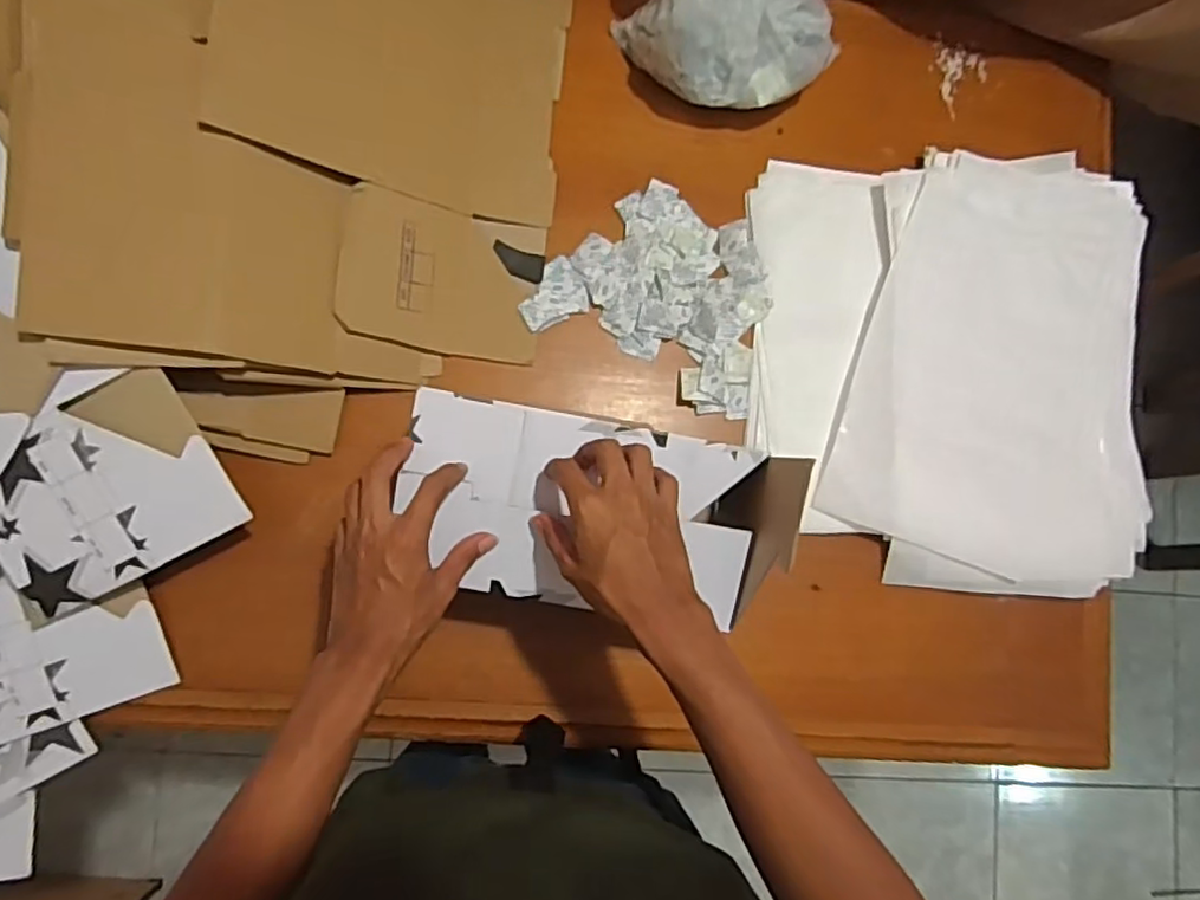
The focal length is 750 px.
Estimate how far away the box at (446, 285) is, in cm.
69.6
